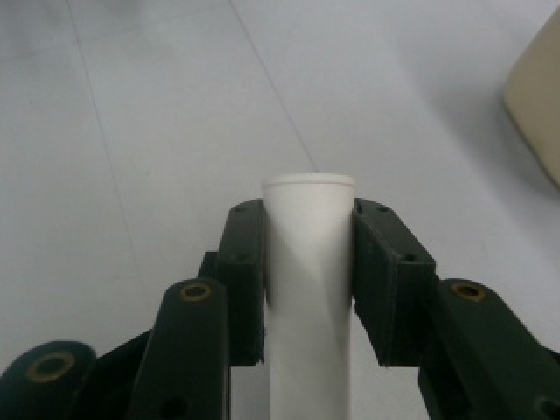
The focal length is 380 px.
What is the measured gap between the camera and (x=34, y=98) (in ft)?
0.643

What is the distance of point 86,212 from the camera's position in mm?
172

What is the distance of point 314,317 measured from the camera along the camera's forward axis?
8.5 centimetres

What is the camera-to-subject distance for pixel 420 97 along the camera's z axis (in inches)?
8.07

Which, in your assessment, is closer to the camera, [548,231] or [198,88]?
[548,231]

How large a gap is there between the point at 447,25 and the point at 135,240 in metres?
0.215

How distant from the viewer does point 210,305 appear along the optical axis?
0.215 feet

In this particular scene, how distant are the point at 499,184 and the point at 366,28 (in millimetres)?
117

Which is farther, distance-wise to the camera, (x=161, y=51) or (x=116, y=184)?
(x=161, y=51)

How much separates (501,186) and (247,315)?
16.1cm

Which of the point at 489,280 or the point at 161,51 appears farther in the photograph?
the point at 161,51

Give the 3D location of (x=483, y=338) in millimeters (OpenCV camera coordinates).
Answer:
(31, 19, 57)

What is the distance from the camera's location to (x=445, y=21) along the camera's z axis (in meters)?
0.229

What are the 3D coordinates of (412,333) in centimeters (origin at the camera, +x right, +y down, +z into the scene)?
(2.5, 2.4, 7.4)

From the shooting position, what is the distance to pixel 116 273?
0.527ft

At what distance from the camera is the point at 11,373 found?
0.174ft

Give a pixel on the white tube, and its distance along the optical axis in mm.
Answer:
[307,263], 86 mm
